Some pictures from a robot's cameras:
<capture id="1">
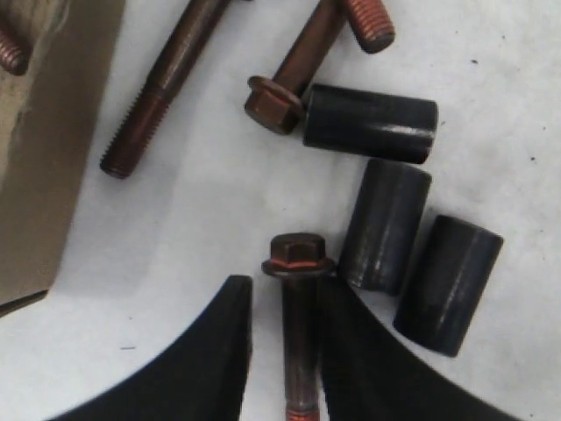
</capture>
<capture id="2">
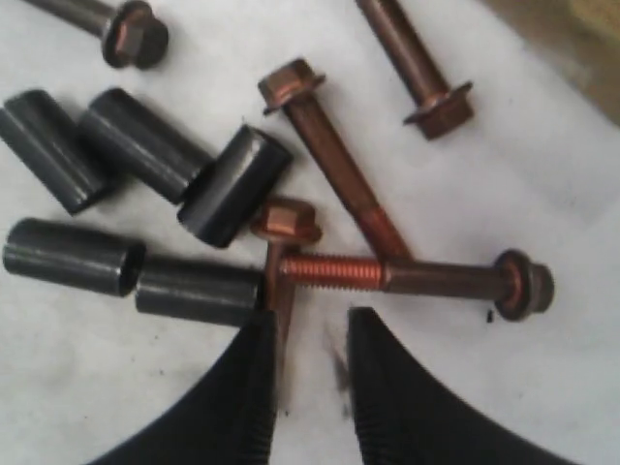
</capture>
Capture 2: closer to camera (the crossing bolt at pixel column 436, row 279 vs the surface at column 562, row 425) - the crossing bolt at pixel column 436, row 279
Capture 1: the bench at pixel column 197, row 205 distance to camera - 130 mm
